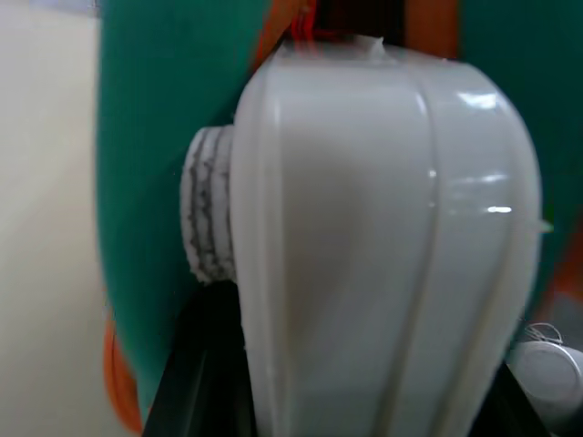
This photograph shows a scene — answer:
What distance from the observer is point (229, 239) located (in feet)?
0.201

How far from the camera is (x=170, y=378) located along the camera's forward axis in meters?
0.057

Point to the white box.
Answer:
[383,245]

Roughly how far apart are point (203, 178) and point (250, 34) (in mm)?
27

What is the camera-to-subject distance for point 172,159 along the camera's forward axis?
0.213 ft

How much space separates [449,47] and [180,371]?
0.248ft

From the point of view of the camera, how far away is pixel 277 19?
0.064 metres

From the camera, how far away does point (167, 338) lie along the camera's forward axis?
0.230 feet

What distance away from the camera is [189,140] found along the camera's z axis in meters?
0.065

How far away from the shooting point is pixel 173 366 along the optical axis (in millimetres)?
58

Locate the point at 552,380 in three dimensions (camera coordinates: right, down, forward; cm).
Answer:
(20.4, 12.5, 27.7)

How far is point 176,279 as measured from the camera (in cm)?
6.9

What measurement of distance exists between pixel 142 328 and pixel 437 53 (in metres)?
0.079

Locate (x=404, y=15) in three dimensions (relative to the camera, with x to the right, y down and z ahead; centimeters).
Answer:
(2.1, -3.9, 6.7)
